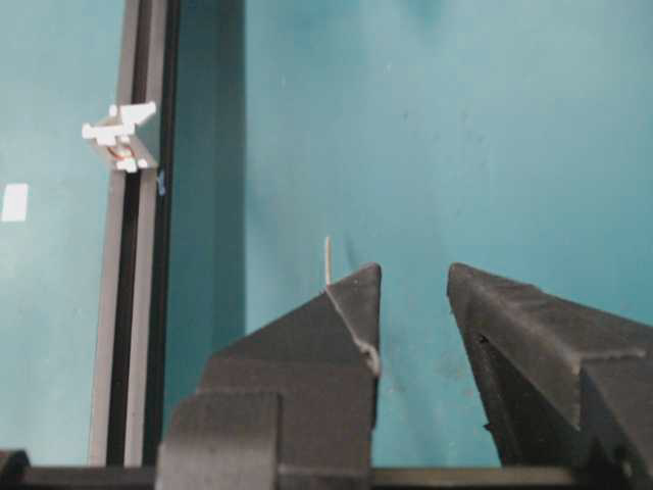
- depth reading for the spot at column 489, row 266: 27.5 cm
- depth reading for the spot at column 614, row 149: 28.8 cm
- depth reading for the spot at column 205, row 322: 27.7 cm
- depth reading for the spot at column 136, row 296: 24.4 cm
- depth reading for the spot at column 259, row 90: 31.5 cm
